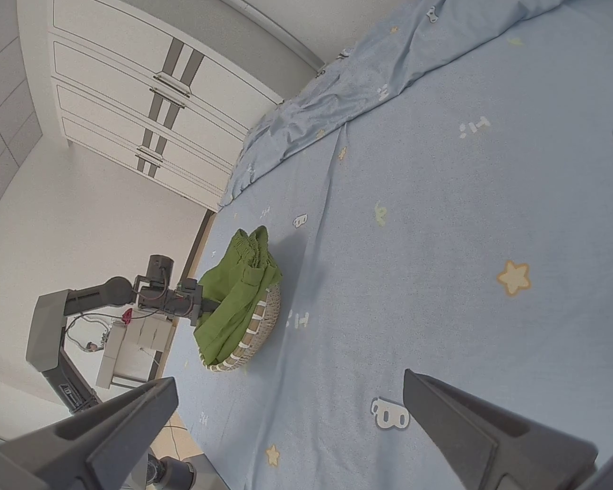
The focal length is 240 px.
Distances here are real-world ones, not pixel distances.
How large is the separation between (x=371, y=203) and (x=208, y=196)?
210.5 centimetres

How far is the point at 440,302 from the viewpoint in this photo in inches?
10.46

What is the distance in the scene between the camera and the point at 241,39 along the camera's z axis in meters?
1.09

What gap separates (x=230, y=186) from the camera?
3.916 feet

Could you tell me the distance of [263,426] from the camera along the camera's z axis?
0.36m

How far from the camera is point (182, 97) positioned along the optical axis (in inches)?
47.87

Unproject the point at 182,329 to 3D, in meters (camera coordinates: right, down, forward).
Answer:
(-0.536, 0.363, 0.941)

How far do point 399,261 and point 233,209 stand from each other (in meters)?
0.91

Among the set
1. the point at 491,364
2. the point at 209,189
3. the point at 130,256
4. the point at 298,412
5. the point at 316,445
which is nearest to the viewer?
the point at 491,364

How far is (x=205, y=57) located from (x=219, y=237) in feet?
3.00

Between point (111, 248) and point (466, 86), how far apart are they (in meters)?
3.52

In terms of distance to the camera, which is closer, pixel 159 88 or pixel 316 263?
pixel 316 263

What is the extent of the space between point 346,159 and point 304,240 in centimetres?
21.3

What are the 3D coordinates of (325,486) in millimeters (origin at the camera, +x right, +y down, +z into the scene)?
(34, 316, 236)

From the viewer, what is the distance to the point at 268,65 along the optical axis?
117.6 cm

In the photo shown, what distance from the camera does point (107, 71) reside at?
101.7 cm

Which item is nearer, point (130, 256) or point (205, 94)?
point (205, 94)

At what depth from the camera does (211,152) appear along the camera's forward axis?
5.423 ft

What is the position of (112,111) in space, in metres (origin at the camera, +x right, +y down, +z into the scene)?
(-1.356, -0.987, 1.313)

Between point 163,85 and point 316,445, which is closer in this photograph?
point 316,445

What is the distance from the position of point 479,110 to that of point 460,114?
0.03 m

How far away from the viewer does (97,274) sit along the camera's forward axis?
7.835 ft

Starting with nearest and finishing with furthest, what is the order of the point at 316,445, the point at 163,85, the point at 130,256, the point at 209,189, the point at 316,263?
the point at 316,445
the point at 316,263
the point at 163,85
the point at 209,189
the point at 130,256
